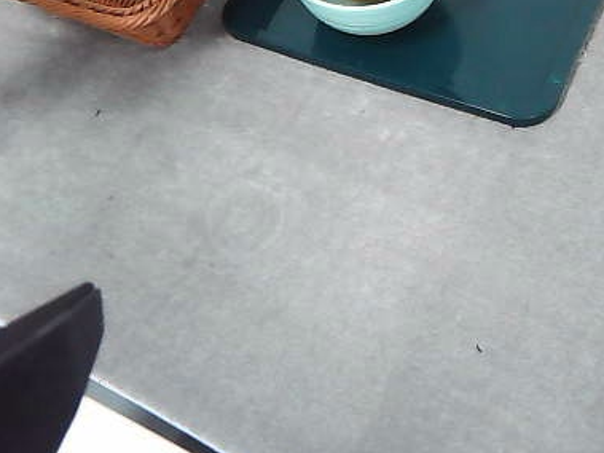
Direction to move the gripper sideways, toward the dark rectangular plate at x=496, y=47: right.
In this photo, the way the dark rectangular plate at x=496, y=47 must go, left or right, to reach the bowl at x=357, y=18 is left.
